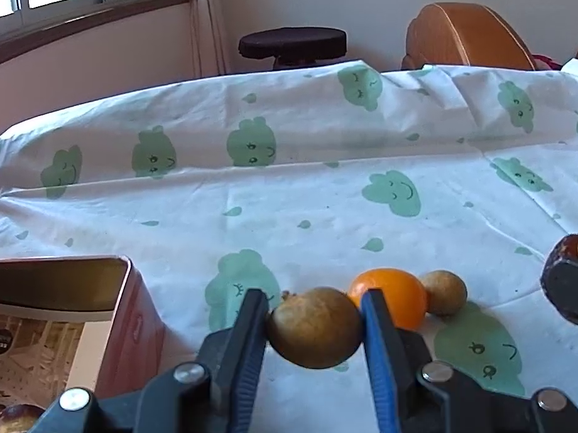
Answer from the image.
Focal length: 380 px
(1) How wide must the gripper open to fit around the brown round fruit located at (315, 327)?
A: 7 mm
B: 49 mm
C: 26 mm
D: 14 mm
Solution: C: 26 mm
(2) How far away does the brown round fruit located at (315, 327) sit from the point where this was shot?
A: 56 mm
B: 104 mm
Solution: B: 104 mm
